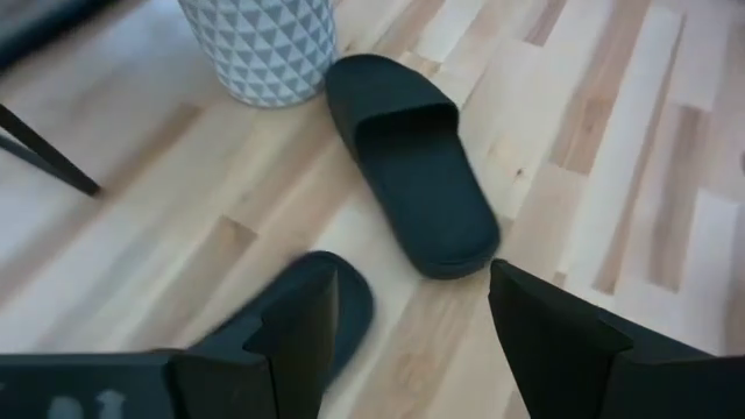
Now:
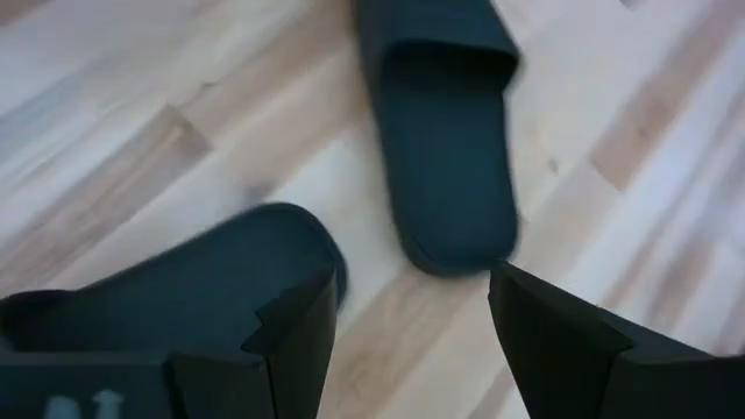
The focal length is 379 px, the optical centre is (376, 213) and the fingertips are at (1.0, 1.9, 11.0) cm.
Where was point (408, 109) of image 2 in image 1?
[387, 166]
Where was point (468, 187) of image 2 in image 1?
[448, 205]
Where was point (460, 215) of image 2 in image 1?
[448, 227]
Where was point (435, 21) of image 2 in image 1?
[384, 100]
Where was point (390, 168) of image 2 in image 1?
[387, 211]
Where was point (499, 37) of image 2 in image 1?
[435, 95]
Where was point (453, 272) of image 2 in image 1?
[460, 270]
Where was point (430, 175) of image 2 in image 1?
[416, 205]
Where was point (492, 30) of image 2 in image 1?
[428, 92]
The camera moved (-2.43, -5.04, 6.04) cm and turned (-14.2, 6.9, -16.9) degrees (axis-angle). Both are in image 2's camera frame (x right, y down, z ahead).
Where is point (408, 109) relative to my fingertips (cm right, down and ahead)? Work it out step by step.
Same point in image 1: (387, 166)
Lens distortion: small
Corrected for the turn = (387, 166) rotated by (14.2, -6.9, 16.9) degrees = (369, 65)
Parallax in y = 65 - 109 = -44 px
Pixels from centre = 65 - 213 = -148 px
Depth = (focal length * move down - pixels from centre * move ahead) / parallax = (379 * (-5.04) - (-148) * 6.04) / (-44) = (-1910.16 - (-893.92)) / (-44) = -1016.24 / (-44) = 23.1 cm
Right of the camera = (x - centre x) * depth / focal length = (408 - 376) * 23.1 / 379 = 2.0 cm
Down from the camera = (y - centre y) * depth / focal length = (109 - 213) * 23.1 / 379 = -6.3 cm
Offset = (right, down, depth) - fingertips = (2.0, -6.3, 23.1) - (1.0, 1.9, 11.0) = (1.0, -8.2, 12.1) cm
Between the fingers? no
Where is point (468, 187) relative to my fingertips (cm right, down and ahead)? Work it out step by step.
Same point in image 1: (448, 205)
Lens distortion: small
Corrected for the turn = (448, 205) rotated by (14.2, -6.9, 16.9) degrees = (417, 126)
Parallax in y = 126 - 187 = -61 px
Pixels from centre = 126 - 213 = -87 px
Depth = (focal length * move down - pixels from centre * move ahead) / parallax = (379 * (-5.04) - (-87) * 6.04) / (-61) = (-1910.16 - (-525.48)) / (-61) = -1384.68 / (-61) = 22.7 cm
Right of the camera = (x - centre x) * depth / focal length = (468 - 376) * 22.7 / 379 = 5.5 cm
Down from the camera = (y - centre y) * depth / focal length = (187 - 213) * 22.7 / 379 = -1.6 cm
Offset = (right, down, depth) - fingertips = (5.5, -1.6, 22.7) - (1.0, 1.9, 11.0) = (4.5, -3.5, 11.7) cm
Between the fingers? no
